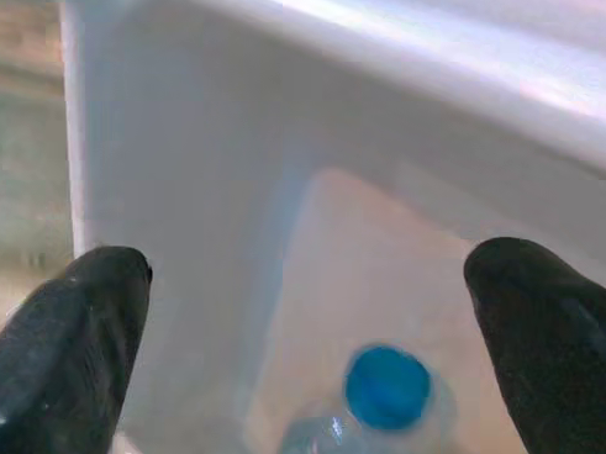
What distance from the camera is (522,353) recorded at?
8.3 cm

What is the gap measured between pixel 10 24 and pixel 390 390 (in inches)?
17.08

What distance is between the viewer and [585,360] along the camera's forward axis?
0.068m

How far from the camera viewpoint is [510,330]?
0.086 m

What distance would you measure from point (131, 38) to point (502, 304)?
119mm

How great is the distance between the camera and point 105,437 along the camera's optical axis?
0.072 meters

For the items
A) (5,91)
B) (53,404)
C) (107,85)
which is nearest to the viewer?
(53,404)

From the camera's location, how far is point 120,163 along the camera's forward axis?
0.546 ft

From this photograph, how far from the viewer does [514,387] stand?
87 millimetres

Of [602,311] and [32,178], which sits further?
[32,178]

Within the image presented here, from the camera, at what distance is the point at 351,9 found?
0.334ft

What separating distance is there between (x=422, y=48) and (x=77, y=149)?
118mm

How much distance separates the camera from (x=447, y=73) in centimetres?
9.0

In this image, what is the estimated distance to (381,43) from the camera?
0.317ft

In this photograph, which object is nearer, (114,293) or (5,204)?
(114,293)

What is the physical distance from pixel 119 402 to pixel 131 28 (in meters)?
0.106

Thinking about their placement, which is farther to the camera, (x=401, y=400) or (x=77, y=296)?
(x=401, y=400)

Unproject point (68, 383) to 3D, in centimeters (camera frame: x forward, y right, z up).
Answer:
(6.1, -2.9, -1.9)

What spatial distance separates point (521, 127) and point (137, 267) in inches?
2.82

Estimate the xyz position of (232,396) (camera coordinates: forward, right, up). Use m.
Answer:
(0.260, -0.037, -0.088)

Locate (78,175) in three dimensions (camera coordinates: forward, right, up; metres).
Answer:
(0.168, -0.076, 0.017)

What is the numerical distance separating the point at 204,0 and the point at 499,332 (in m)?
0.103

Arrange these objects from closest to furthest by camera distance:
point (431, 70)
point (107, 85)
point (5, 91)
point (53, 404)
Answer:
point (53, 404)
point (431, 70)
point (107, 85)
point (5, 91)
